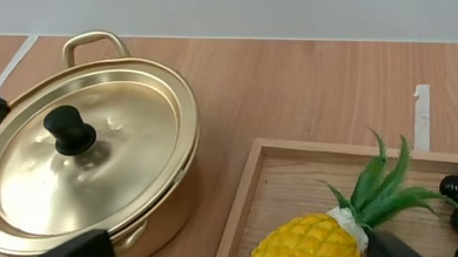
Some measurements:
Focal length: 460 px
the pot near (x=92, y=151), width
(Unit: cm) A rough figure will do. It's about 16 centimetres across.
